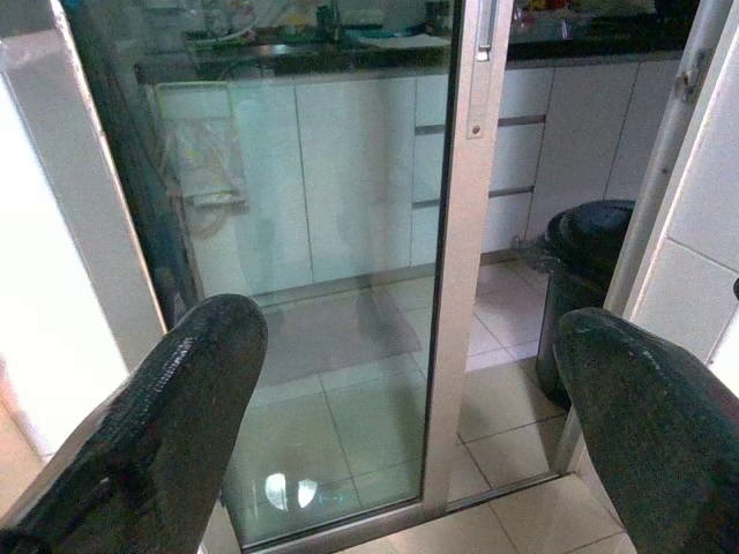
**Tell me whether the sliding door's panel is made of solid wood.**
No, it's glass.

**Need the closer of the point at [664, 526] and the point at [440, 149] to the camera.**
The point at [664, 526]

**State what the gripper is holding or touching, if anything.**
The gripper isn't holding anything; its black fingers are open and empty.

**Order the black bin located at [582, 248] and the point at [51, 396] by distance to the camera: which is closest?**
The point at [51, 396]

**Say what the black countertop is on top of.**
The black countertop is on top of the white cabinets.

